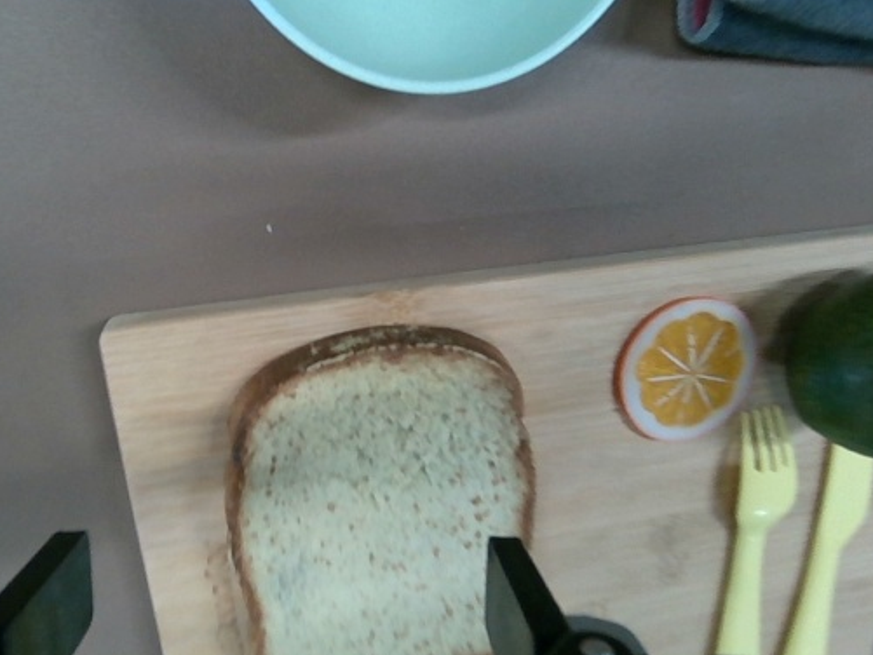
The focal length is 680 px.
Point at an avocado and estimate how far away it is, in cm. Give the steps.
Position in the image: (851, 359)
Edges: (833, 284), (833, 443)
Span in the image = 443 − 284 = 159 px
Real span ≈ 5.6 cm
Distance = focal length × real span / span in the image = 680 × 5.6 / 159 = 23.9 cm
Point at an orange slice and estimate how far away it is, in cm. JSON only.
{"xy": [683, 366], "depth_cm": 25.2}
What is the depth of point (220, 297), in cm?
23.4
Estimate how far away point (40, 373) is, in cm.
23.0
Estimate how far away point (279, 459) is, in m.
0.223
